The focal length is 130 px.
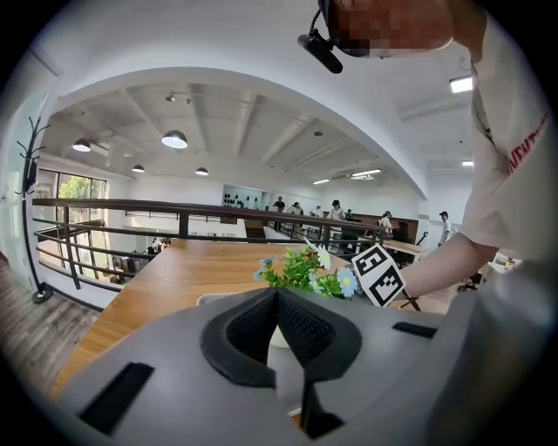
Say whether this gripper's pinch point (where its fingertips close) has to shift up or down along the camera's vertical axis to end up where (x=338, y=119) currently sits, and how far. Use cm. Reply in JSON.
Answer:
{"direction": "up", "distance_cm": 123.5}

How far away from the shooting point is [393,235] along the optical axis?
231.3 cm

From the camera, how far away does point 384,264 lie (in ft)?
0.55

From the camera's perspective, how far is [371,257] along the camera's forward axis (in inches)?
7.96

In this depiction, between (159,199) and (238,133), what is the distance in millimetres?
4482

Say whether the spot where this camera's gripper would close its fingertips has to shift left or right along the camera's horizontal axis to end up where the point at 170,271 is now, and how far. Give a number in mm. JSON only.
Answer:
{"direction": "left", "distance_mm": 381}

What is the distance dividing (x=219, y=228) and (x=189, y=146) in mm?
3910

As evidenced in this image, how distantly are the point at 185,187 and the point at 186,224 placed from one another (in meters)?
5.85

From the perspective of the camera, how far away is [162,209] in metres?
0.74

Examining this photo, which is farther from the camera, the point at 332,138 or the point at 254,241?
the point at 332,138

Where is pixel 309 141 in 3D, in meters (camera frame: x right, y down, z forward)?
(1.067, -2.770, 3.941)

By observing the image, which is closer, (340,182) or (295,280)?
(295,280)

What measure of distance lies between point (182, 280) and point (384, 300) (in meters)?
0.50

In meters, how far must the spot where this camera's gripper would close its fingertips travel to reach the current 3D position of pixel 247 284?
0.33

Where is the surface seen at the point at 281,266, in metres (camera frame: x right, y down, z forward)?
(0.017, 0.195, 0.574)

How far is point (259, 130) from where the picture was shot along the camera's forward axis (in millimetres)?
3885

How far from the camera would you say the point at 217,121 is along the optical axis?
3.37m

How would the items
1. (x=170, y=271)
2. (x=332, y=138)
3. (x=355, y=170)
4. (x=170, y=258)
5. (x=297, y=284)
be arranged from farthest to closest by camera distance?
1. (x=355, y=170)
2. (x=332, y=138)
3. (x=170, y=258)
4. (x=170, y=271)
5. (x=297, y=284)

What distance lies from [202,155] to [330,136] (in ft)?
17.53

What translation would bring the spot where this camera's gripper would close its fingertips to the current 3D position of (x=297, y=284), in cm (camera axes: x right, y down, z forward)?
(2.2, 3.7, 7.5)

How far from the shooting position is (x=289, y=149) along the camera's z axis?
4.71 m

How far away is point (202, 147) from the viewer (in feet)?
15.45

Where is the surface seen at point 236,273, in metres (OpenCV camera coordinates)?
(-0.148, 0.184, 0.453)

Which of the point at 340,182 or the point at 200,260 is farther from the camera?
the point at 340,182

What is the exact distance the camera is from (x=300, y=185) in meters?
6.25

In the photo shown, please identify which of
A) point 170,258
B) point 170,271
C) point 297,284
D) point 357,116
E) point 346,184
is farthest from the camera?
point 346,184

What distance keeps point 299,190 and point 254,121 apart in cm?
367.8
